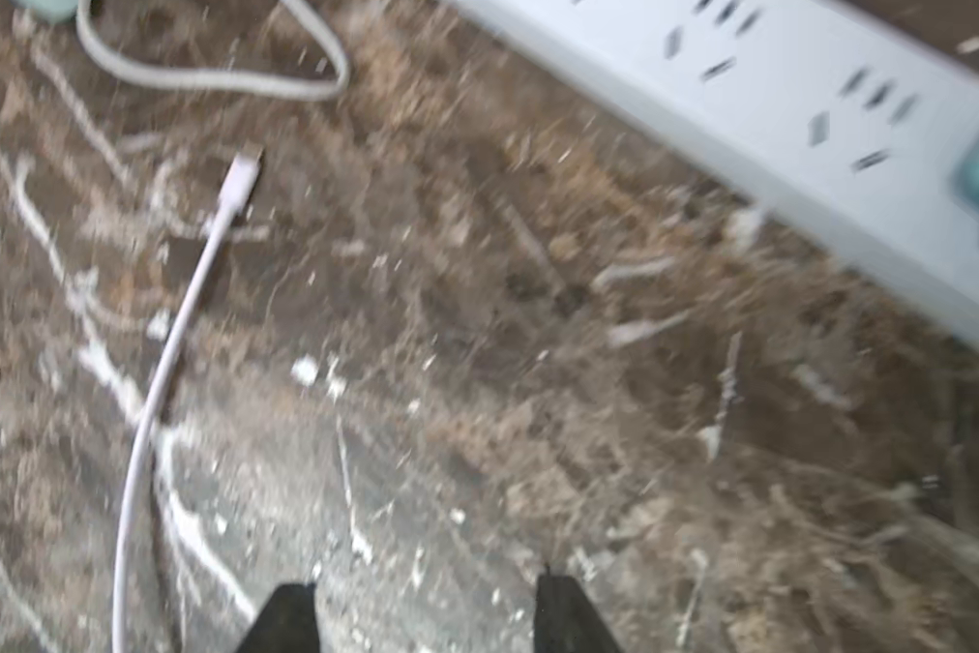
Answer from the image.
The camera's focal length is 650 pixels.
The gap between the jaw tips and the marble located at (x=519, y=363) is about 0.116 metres.
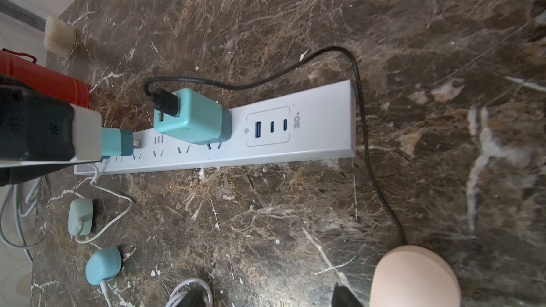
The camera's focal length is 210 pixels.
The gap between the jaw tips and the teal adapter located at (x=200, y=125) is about 0.114 metres.
